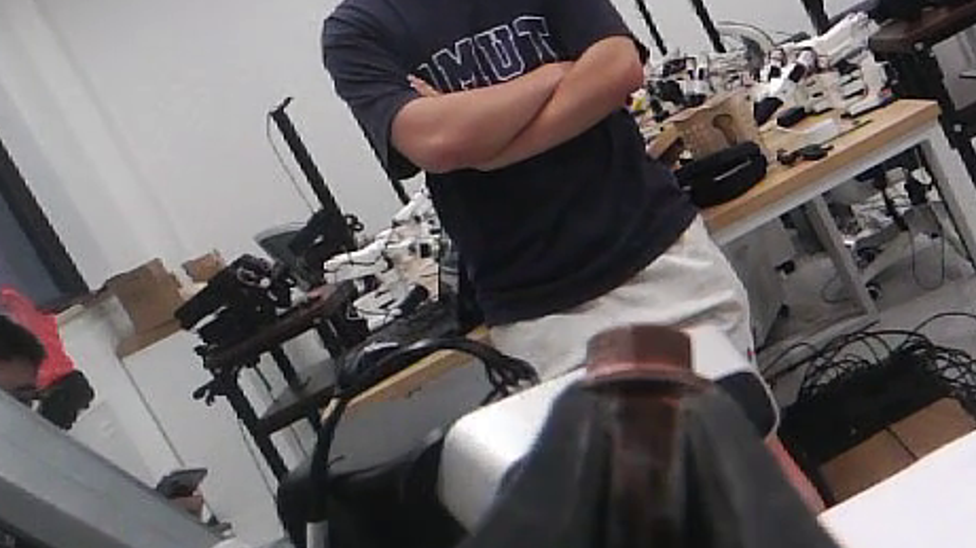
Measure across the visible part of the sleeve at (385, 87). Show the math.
Real size ≈ 8.5 cm
Edge pixels: (352, 109), (405, 74)
Size in the image = √((405 - 352)² + (109 - 74)²) = 64 px
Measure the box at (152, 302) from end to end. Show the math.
Real size ≈ 19.7 cm
Edge pixels: (131, 272), (167, 322)
Size in the image = √((167 - 131)² + (322 - 272)²) = 62 px
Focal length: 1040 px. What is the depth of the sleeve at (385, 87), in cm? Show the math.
Depth = focal length × real size / size in the image = 1040 × 8.5 / 64 = 138.1 cm
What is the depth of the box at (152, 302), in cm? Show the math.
Depth = focal length × real size / size in the image = 1040 × 19.7 / 62 = 330.5 cm
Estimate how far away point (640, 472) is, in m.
0.102
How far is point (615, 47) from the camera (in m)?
1.441
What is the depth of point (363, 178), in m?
3.724
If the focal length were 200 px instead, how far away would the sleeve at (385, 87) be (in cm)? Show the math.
Depth = focal length × real size / size in the image = 200 × 8.5 / 64 = 26.6 cm
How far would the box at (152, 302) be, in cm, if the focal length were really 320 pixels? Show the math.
Depth = focal length × real size / size in the image = 320 × 19.7 / 62 = 101.7 cm
